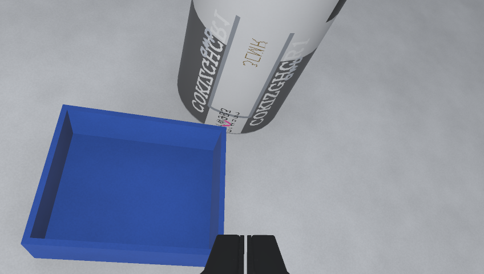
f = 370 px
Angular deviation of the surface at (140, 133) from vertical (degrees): 0 degrees
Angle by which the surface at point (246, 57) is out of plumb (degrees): 0 degrees
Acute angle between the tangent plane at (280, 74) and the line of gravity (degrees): 0 degrees
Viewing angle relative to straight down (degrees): 34 degrees
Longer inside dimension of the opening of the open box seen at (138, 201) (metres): 0.074 m
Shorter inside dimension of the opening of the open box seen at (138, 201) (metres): 0.060 m
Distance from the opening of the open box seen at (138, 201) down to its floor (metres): 0.022 m
